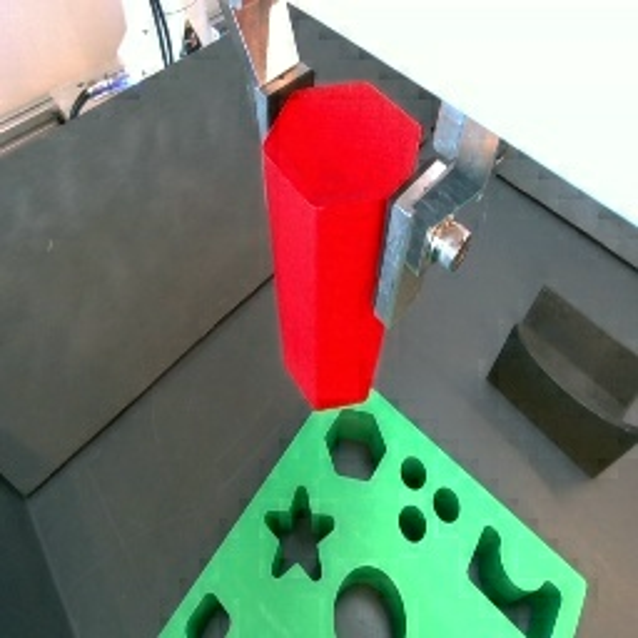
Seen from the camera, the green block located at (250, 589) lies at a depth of 11.3 inches.
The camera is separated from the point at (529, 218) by 21.2 inches.
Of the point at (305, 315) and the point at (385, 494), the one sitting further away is the point at (385, 494).
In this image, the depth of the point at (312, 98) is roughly 5.3 inches.
